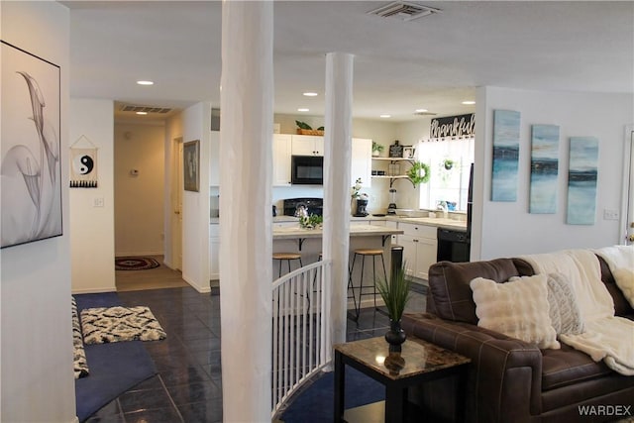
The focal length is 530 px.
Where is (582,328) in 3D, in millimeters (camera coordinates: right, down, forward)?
(1730, 760, 3445)

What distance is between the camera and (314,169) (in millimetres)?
7730

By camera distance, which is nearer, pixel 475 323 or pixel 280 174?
pixel 475 323

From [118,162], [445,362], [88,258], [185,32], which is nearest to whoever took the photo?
[445,362]

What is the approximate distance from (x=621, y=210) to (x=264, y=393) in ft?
16.5

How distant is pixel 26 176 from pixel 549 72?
414cm

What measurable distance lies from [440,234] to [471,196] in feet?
3.21

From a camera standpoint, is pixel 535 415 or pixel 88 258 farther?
pixel 88 258

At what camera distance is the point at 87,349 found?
452 centimetres

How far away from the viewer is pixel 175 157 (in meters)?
8.04

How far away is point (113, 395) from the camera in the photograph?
11.7 feet

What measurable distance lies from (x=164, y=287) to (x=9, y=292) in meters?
4.67

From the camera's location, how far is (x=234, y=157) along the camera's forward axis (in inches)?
88.3

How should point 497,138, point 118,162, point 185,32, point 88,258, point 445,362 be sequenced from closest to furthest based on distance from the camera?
point 445,362, point 185,32, point 497,138, point 88,258, point 118,162

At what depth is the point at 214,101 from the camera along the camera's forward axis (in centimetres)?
658

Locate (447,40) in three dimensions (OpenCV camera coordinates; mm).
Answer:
(865, -1138, 3520)

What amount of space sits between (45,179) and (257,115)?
113cm

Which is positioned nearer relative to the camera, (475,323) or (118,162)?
(475,323)

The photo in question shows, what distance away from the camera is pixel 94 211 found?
654cm

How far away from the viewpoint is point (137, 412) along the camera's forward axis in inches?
130

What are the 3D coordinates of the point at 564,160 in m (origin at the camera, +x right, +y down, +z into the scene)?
(2.66, -0.54, 5.71)

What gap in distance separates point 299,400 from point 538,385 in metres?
1.52

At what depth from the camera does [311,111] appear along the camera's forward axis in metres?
7.61
